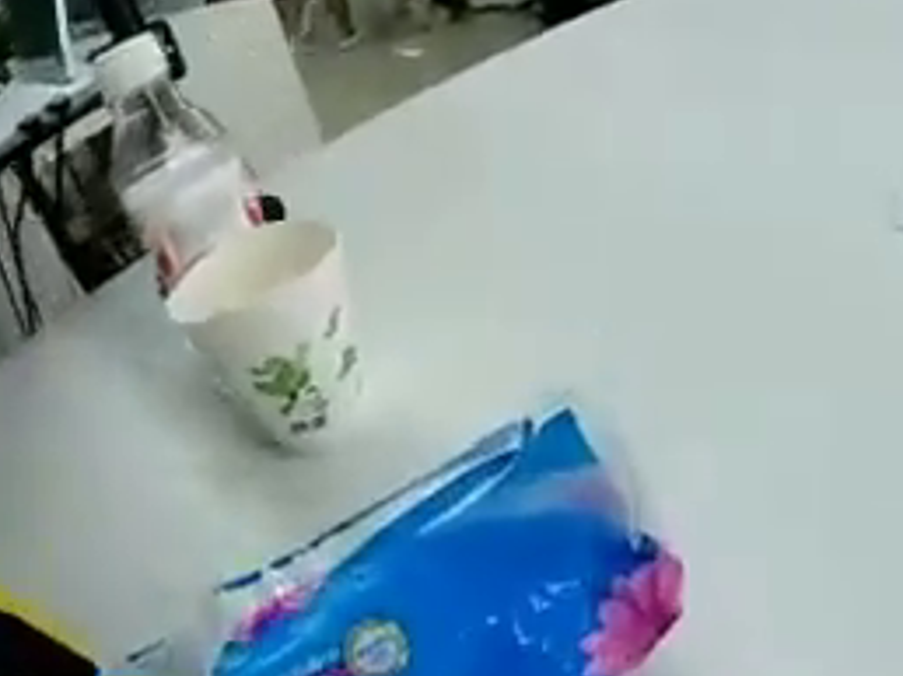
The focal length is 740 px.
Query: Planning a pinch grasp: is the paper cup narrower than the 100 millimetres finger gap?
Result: Yes
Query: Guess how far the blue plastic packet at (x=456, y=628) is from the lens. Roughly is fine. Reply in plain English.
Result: Its depth is about 192 millimetres.
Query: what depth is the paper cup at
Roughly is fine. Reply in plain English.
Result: Somewhere near 262 millimetres.
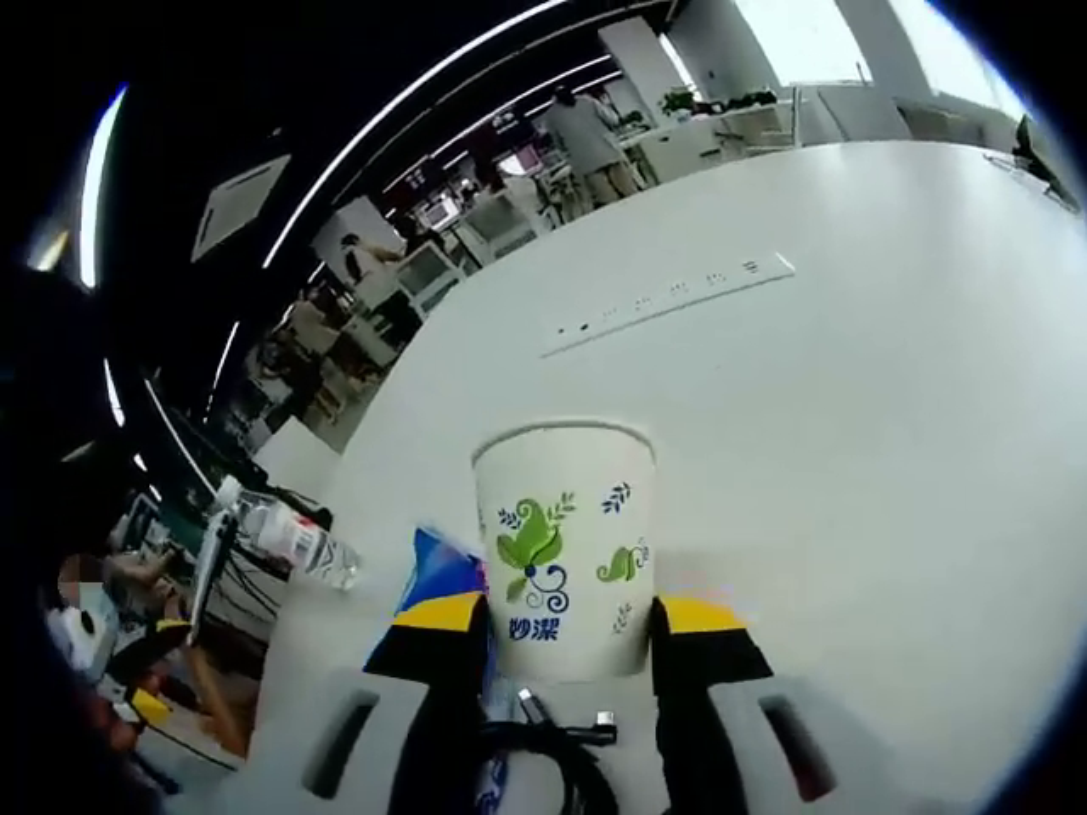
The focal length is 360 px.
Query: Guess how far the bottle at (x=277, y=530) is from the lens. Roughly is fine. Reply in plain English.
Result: Its depth is about 258 millimetres.
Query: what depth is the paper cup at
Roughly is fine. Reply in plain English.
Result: Somewhere near 95 millimetres.
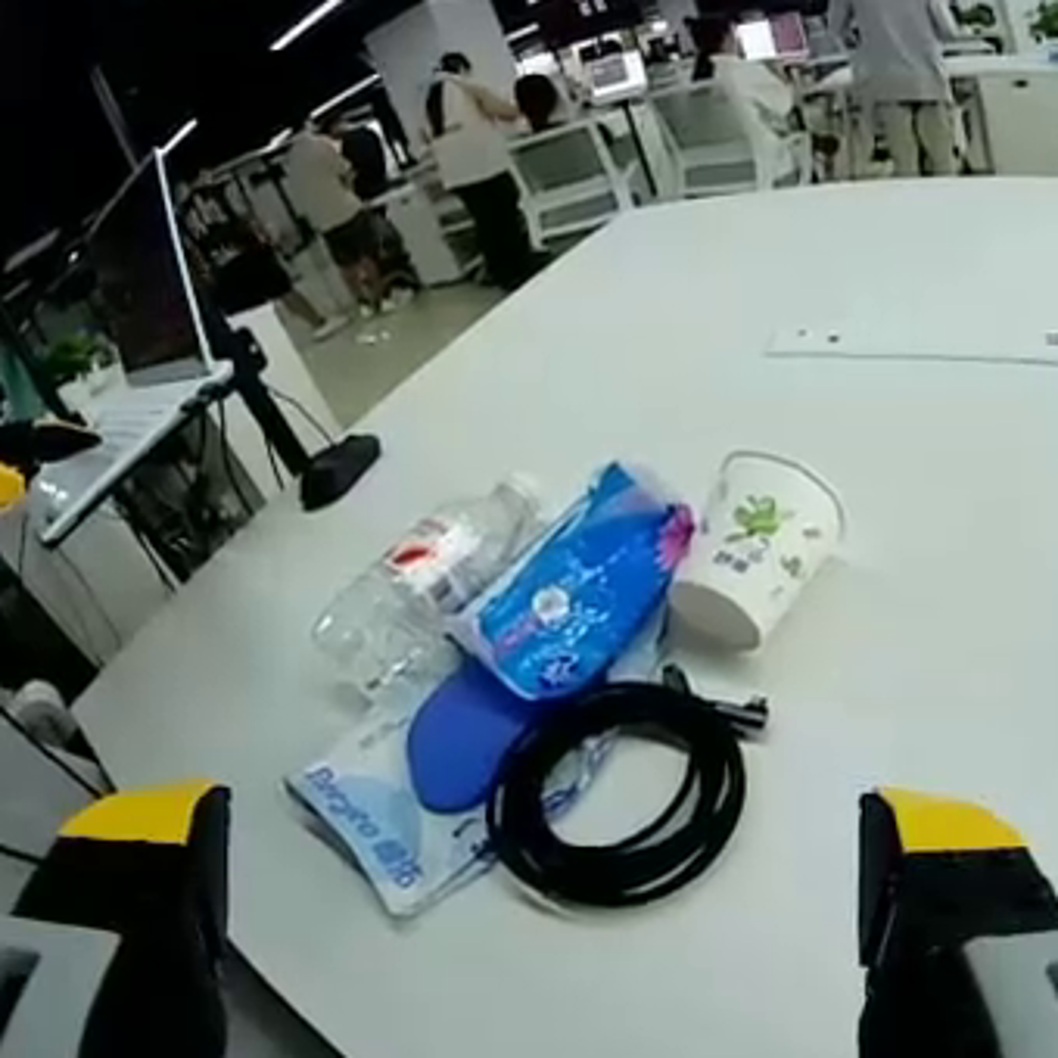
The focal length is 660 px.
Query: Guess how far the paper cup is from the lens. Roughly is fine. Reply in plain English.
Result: Its depth is about 295 millimetres.
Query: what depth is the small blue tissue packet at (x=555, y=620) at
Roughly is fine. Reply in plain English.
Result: Somewhere near 335 millimetres.
